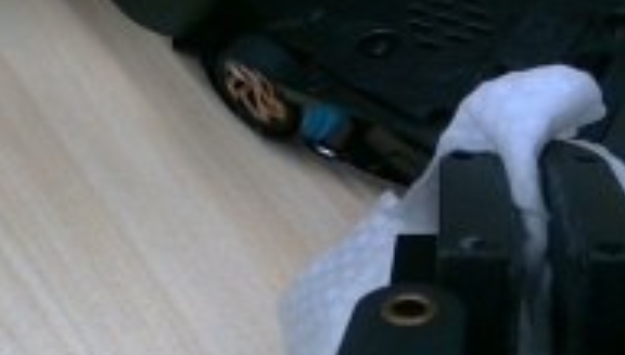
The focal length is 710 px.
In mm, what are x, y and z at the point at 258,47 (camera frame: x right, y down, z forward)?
(-12, -30, 167)

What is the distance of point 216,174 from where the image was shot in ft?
0.588

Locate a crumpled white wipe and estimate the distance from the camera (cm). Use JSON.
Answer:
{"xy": [522, 109], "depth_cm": 9.5}

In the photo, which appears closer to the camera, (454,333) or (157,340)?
(454,333)

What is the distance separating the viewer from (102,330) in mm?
160

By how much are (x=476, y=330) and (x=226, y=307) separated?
93 mm

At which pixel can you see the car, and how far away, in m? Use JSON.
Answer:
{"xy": [489, 30], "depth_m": 0.150}

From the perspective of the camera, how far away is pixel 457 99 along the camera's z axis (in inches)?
5.59

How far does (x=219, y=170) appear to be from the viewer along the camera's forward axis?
0.589 ft

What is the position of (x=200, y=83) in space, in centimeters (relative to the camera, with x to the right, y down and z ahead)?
(-2.9, -2.6, 19.8)

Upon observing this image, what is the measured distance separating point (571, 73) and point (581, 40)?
0.051 metres

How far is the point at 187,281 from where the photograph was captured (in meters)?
0.164

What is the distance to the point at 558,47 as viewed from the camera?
14.2 centimetres

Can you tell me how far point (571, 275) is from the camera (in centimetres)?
7.2

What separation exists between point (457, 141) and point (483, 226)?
0.026 meters

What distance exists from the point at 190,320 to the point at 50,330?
0.097 feet

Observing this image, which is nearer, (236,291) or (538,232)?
(538,232)

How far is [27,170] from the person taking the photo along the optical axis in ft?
0.622

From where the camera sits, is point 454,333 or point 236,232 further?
point 236,232
